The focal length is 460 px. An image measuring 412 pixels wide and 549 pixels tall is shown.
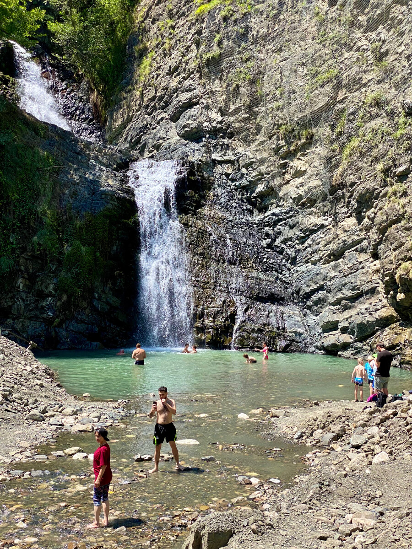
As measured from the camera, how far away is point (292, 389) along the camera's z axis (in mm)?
14008

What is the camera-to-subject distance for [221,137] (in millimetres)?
32250

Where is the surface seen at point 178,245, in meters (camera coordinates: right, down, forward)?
(-1.65, -1.76, 27.98)

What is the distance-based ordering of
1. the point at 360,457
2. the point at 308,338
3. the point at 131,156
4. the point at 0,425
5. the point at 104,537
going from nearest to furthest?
the point at 104,537, the point at 360,457, the point at 0,425, the point at 308,338, the point at 131,156

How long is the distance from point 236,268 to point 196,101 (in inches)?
567

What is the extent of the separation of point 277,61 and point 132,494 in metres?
30.1

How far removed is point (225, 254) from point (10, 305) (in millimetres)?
12280

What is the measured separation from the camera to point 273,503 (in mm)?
6051

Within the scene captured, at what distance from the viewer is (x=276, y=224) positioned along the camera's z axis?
2862 centimetres

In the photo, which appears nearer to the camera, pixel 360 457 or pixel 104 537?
pixel 104 537

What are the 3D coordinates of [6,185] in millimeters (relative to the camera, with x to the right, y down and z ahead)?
(-10907, -4871, 25328)

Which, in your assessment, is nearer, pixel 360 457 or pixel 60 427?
pixel 360 457

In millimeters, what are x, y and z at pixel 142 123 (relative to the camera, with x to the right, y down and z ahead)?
(-5160, -12187, 37406)

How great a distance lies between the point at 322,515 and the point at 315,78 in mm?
27388

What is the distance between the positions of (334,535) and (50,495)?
375 cm

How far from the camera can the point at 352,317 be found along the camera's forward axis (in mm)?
22547

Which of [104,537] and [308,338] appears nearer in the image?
[104,537]

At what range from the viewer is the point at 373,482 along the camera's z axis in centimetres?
605

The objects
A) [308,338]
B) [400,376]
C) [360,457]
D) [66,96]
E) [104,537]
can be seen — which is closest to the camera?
[104,537]

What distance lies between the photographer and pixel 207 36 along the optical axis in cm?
3462

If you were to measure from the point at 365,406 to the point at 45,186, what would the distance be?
21977 millimetres

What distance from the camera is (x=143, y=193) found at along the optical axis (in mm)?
29344

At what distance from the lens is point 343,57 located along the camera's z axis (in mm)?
26641
